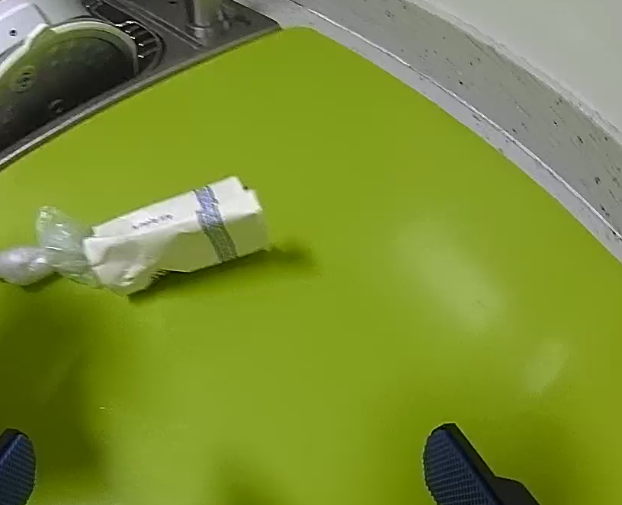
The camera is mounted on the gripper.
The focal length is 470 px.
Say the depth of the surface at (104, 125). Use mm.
Approx. 315 millimeters
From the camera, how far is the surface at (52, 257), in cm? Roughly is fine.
Approx. 22 centimeters
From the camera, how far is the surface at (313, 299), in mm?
Approx. 245 millimeters
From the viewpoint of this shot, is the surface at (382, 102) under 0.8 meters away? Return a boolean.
True
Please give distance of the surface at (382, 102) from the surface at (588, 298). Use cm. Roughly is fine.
Approx. 20 centimeters
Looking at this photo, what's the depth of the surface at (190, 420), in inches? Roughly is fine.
Approx. 8 inches
